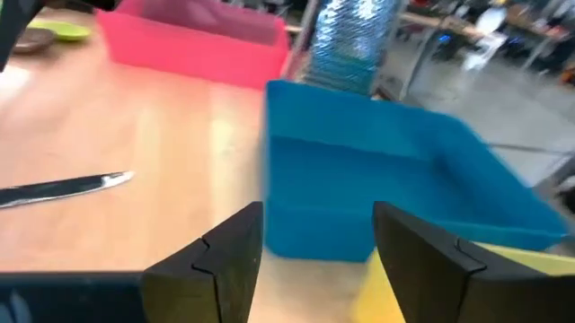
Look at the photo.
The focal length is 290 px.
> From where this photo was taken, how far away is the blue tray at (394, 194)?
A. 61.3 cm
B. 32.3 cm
B
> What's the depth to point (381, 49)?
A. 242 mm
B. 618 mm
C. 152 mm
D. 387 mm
D
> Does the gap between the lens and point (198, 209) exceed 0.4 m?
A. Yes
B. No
B
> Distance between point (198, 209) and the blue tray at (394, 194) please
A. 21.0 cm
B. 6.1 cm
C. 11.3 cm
A
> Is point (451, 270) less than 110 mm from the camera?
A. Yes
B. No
A
